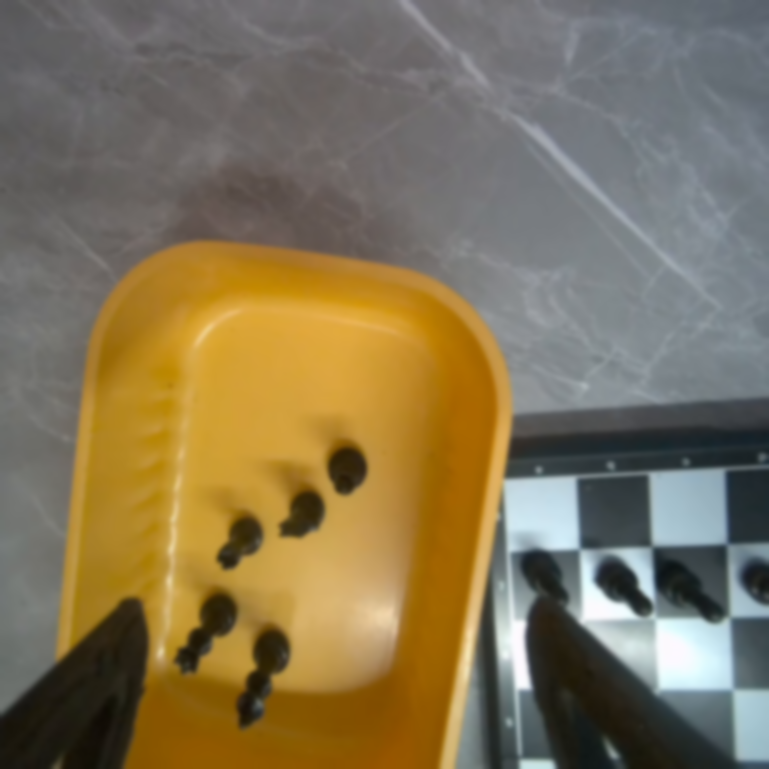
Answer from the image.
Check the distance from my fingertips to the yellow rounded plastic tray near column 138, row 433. 0.143 metres.
